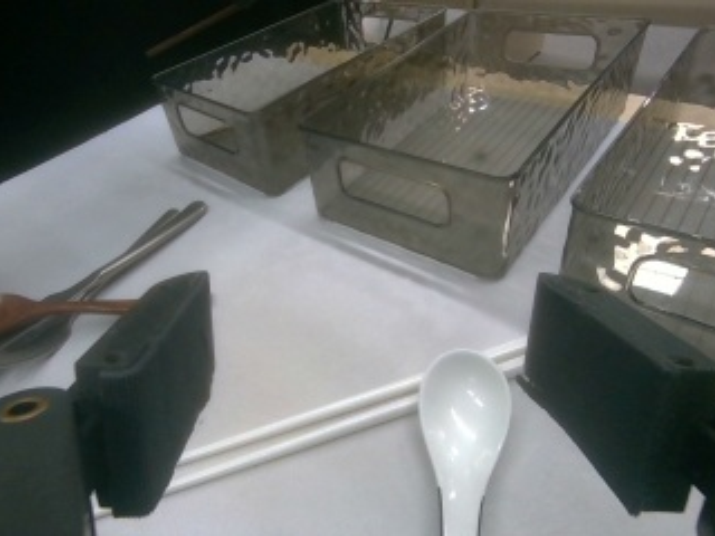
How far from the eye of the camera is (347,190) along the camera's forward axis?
336 mm

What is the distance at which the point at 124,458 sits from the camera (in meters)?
0.064

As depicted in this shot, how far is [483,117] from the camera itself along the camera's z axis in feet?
1.519

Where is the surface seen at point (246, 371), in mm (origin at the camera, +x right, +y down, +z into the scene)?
(-65, 60, 278)

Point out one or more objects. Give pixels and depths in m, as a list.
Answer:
- white ceramic spoon [463,429]: 0.229 m

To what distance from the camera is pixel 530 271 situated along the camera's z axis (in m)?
0.314

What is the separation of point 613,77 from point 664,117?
48mm

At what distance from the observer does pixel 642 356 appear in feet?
0.235

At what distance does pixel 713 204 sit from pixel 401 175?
0.715 ft

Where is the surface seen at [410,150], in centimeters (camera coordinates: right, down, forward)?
(4.5, -10.4, 43.4)

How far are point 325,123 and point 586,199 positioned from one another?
0.606 ft

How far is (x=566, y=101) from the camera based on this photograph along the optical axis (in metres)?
0.461

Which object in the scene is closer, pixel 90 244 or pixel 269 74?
pixel 90 244

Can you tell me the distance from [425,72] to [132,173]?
296mm

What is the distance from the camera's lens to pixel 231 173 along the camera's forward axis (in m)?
0.427

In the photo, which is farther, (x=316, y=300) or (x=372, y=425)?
(x=316, y=300)

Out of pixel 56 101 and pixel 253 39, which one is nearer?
pixel 253 39

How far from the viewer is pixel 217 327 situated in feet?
1.005
